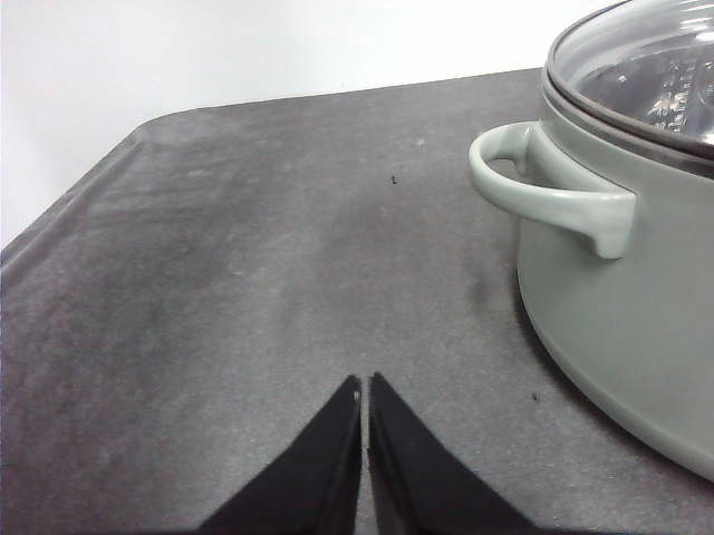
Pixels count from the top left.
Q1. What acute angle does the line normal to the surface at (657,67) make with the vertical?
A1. 72 deg

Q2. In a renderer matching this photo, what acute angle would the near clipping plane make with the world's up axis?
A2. 35 deg

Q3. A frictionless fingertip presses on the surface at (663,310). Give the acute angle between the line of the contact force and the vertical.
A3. 89 deg

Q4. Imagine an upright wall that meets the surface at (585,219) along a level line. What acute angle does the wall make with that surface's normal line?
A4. 90 deg

